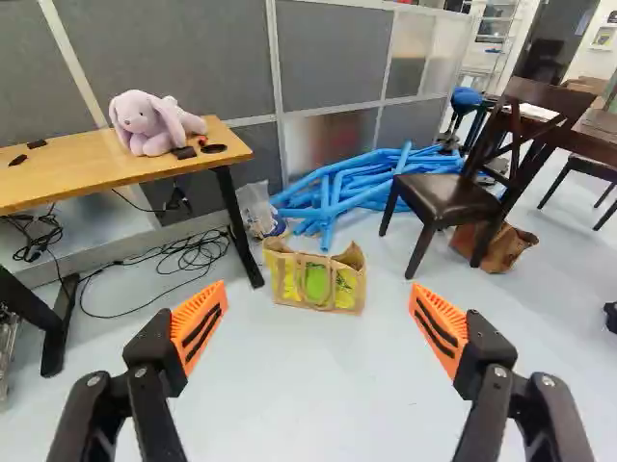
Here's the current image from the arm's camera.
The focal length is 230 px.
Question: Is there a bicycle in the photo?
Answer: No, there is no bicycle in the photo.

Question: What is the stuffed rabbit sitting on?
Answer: The stuffed rabbit is sitting on a wooden table.

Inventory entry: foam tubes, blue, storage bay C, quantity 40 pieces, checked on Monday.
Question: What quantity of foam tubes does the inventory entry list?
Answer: The entry lists 40 pieces.

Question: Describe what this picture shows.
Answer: A gripper with orange pads is in the foreground of a room with a plush rabbit on a wooden table, a yellow and tan bag on the pale floor, a pile of blue tubes and a dark wooden chair.

Question: How far is the lilac plush rabbit seen at column 152, row 124 from the light wooden table seen at column 88, row 168? No need to be exact.
Answer: roughly 234 mm

